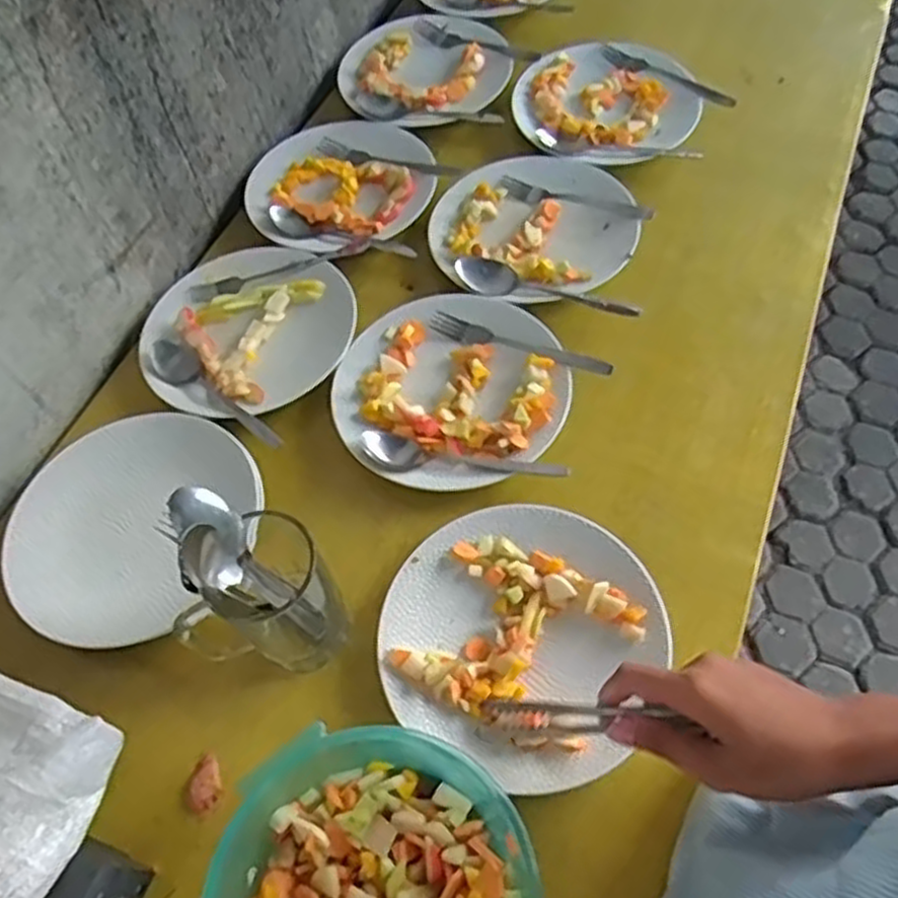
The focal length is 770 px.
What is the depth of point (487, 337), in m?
0.67
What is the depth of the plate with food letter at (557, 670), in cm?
55.6
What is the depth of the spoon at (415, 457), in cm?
61.5
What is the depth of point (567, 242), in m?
0.74
